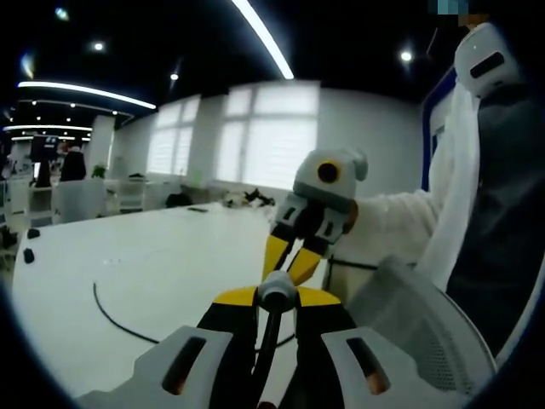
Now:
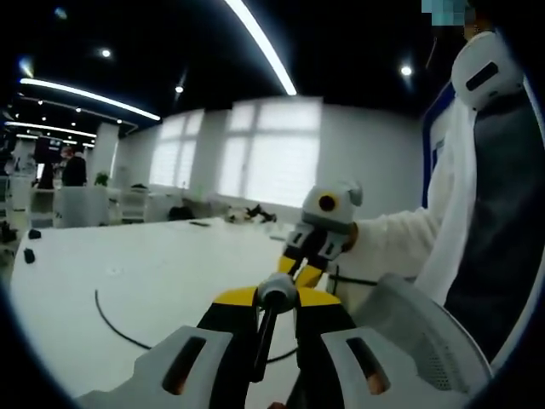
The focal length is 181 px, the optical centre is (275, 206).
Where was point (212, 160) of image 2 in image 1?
[209, 146]
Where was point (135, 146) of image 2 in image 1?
[132, 136]
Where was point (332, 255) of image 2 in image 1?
[332, 237]
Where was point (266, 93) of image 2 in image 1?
[263, 77]
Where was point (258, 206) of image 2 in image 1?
[256, 190]
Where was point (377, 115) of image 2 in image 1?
[376, 100]
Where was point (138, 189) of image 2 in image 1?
[135, 179]
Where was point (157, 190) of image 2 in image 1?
[155, 178]
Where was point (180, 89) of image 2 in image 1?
[176, 77]
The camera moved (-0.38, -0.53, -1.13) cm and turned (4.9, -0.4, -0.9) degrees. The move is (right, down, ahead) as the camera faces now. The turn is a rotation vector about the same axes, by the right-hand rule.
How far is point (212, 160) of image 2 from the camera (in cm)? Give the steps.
Same point in image 1: (209, 146)
Lens distortion: too large to triangulate
Depth by eye ≈ 295.7 cm
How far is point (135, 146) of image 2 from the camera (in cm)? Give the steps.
Same point in image 1: (132, 136)
Lens distortion: too large to triangulate
Depth by eye ≈ 377.9 cm
